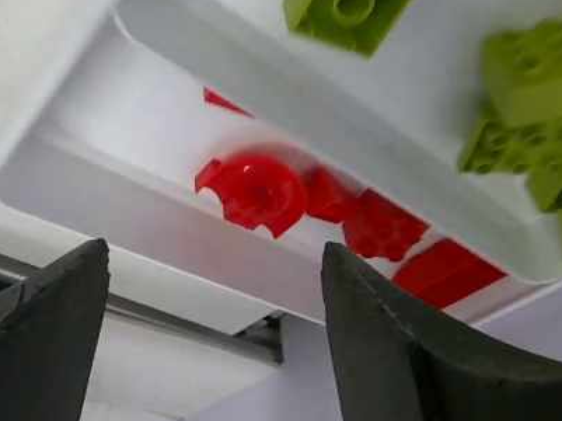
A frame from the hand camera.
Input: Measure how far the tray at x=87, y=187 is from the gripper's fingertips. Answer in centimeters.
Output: I estimate 11.0 cm.
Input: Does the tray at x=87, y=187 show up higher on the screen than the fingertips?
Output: Yes.
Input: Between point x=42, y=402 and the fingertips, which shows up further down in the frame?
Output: In the frame, point x=42, y=402 appears further down.
